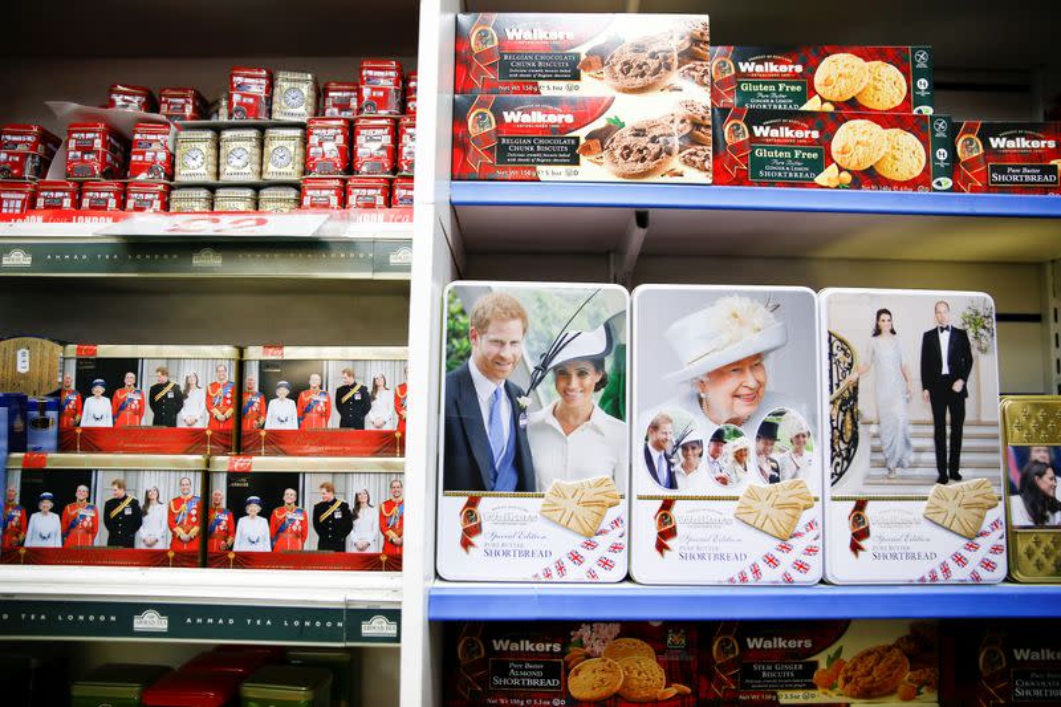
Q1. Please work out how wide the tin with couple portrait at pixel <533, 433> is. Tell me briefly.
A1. Something like 5.2in.

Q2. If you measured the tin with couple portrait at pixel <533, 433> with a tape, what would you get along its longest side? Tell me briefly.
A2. About 8.4in.

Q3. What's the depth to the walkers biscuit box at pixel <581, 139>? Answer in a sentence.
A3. It's about 26.3in away.

